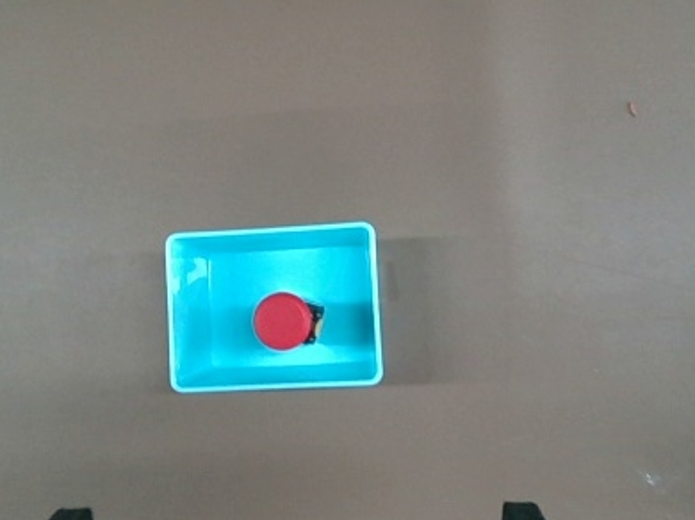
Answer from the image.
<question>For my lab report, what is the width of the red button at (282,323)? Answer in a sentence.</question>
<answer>For the red button at (282,323), the width is 1.5 inches.</answer>
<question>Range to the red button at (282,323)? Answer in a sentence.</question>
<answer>From the viewpoint of this photo, the red button at (282,323) is 17.9 inches away.</answer>
